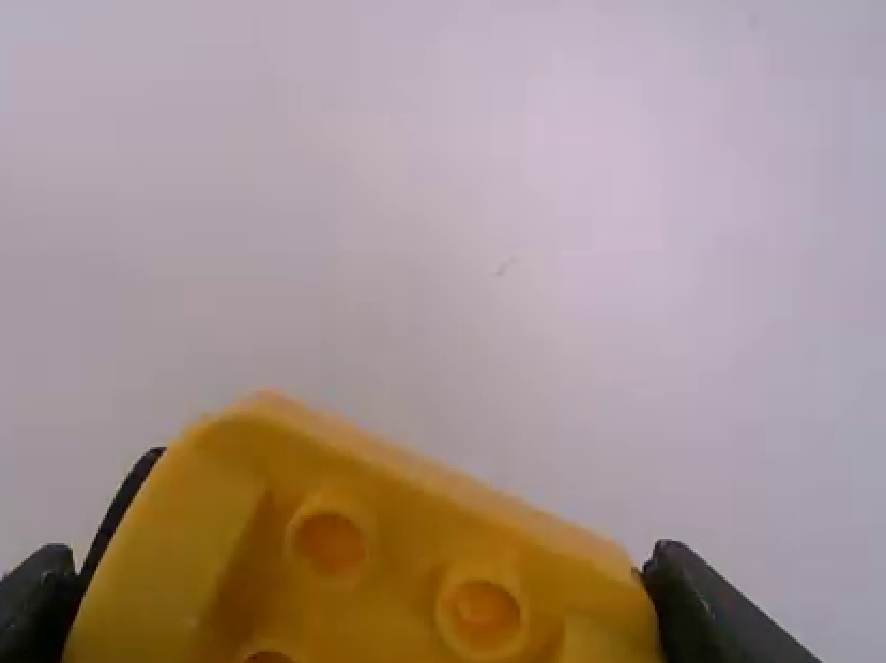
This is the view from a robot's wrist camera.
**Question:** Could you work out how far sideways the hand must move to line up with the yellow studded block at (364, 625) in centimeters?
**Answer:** 0.2 centimeters right.

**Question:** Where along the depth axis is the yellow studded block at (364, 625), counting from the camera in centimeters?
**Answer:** 8.4 centimeters.

